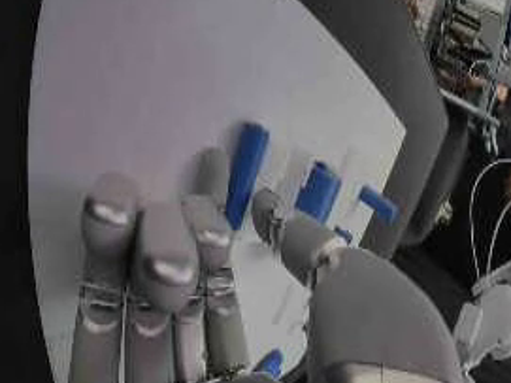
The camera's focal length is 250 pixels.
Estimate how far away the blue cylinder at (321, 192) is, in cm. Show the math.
Physical size ≈ 2.2 cm
Edge pixels: (304, 183), (334, 199)
Size in the image = √((334 - 304)² + (199 - 183)²) = 34 px
Distance from the camera = focal length · physical size / size in the image = 250 · 2.2 / 34 = 16.2 cm
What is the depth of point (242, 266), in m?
0.189
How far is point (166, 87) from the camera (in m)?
0.098
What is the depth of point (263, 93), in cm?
13.1
